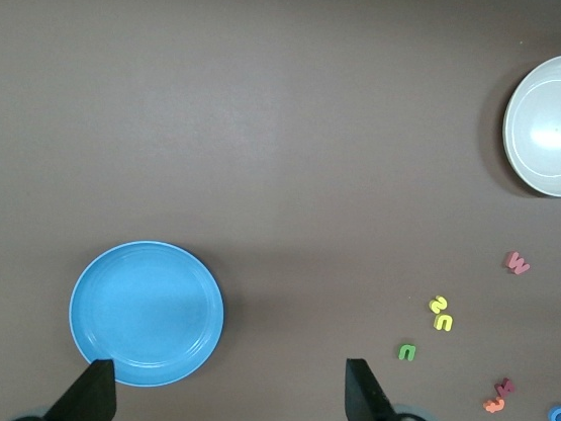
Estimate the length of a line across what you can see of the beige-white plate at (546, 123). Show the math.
Actual size ≈ 17.7 cm
Edges: (538, 65), (538, 192)
Apparent size = 192 - 65 = 127 px
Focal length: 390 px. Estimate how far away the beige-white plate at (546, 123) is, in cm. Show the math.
Distance from the camera = focal length * actual size / apparent size = 390 * 17.7 / 127 = 54.4 cm
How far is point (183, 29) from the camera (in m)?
0.501
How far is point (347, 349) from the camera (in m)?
0.573
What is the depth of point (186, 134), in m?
0.516
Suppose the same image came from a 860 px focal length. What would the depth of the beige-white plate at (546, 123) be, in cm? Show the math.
Distance from the camera = focal length * actual size / apparent size = 860 * 17.7 / 127 = 119.9 cm
